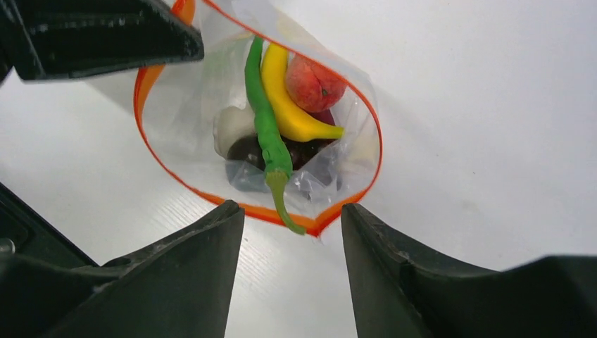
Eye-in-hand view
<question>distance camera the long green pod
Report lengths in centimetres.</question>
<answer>It's 24.9 cm away.</answer>
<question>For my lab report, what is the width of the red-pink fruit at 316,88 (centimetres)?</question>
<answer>6.1 cm, roughly.</answer>
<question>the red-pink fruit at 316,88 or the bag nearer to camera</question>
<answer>Closer: the red-pink fruit</answer>
